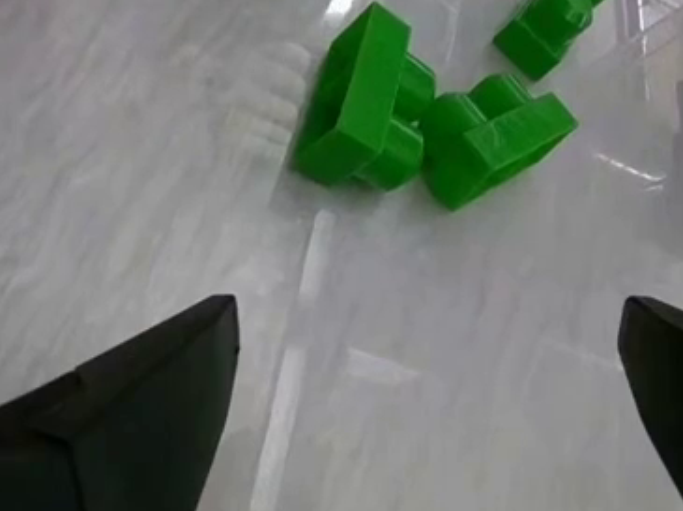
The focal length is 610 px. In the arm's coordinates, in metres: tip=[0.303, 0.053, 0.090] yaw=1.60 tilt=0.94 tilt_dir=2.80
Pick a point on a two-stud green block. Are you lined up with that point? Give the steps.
Two-stud green block: pixel (554, 15)
Spot straight below the gripper: (267, 422)
Gap right in the picture ~ 0.112 m
Gap up in the picture ~ 0.190 m
Picture right, in the arm's axes = (cos(yaw), sin(yaw)) = (cos(1.60), sin(1.60)) = (-0.029, 1.000)
Picture up, in the arm's axes = (-sin(yaw), cos(yaw)) = (-1.000, -0.029)
Move = gap right * picture right + gap up * picture up = 0.112 * (-0.029, 1.000) + 0.190 * (-1.000, -0.029) = (-0.193, 0.106) m
Goal = tip + move = (0.303, 0.053) + (-0.193, 0.106) = (0.110, 0.159) m
Distance to move = sqrt((-0.193)**2 + 0.106**2) = 0.220 m
Lined up (within 0.02 m)? 0.220 >= 0.02, so no
